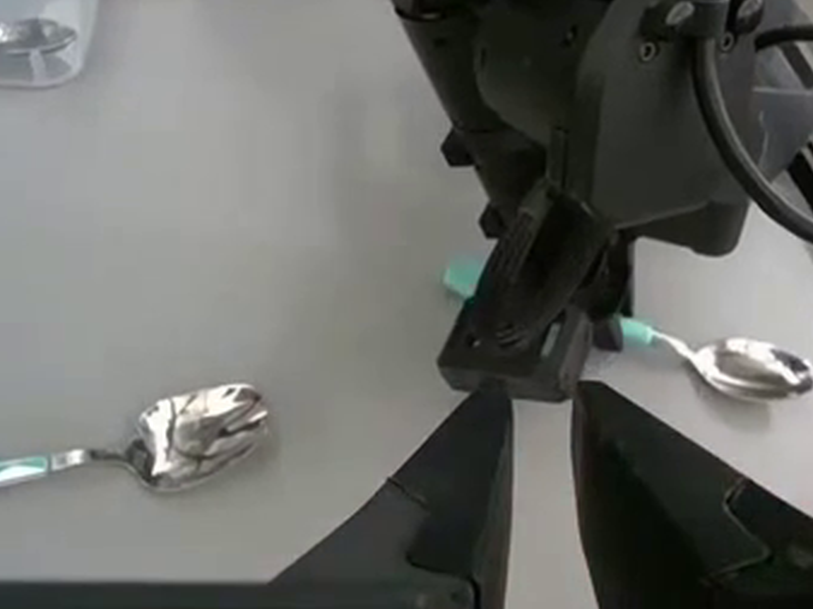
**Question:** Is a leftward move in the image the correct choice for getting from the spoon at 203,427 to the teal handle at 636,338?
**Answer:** no

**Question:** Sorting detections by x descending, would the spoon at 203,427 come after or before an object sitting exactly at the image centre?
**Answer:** after

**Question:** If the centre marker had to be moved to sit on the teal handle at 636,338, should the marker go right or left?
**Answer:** right

